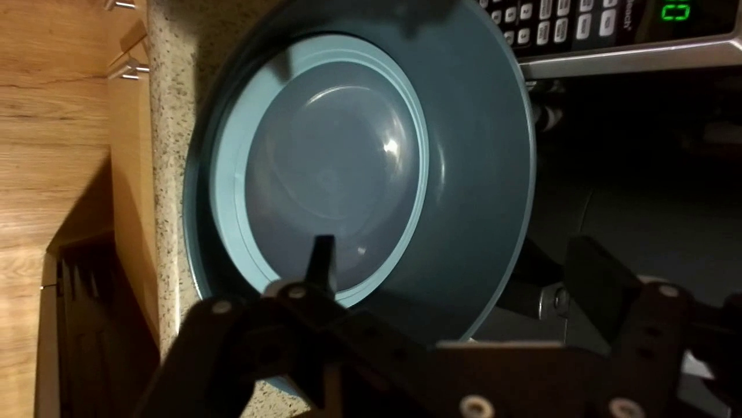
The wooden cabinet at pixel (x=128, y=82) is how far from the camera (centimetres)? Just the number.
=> 65.2
